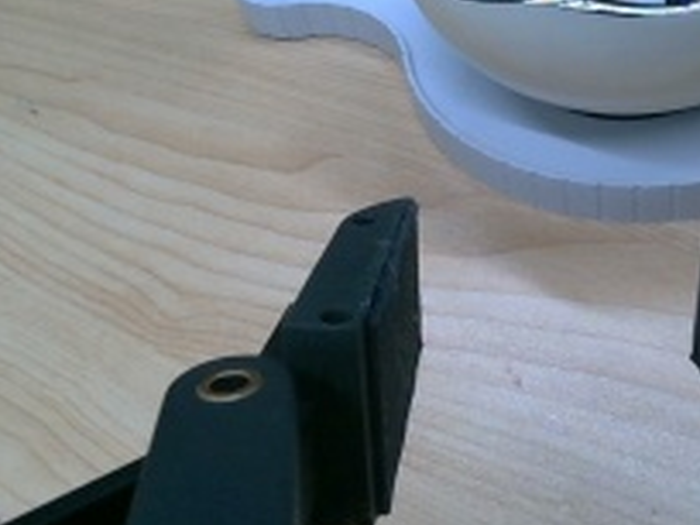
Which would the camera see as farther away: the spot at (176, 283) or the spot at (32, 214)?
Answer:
The spot at (32, 214)
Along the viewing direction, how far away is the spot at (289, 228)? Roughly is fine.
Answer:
10in
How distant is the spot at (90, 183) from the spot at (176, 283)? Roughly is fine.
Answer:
3in
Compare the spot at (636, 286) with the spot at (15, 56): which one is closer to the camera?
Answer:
The spot at (636, 286)
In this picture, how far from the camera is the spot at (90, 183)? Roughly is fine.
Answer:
11in
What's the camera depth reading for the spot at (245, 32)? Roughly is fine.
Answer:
13in
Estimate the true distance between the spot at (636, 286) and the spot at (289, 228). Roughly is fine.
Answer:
4in
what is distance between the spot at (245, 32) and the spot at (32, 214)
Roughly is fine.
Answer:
4in
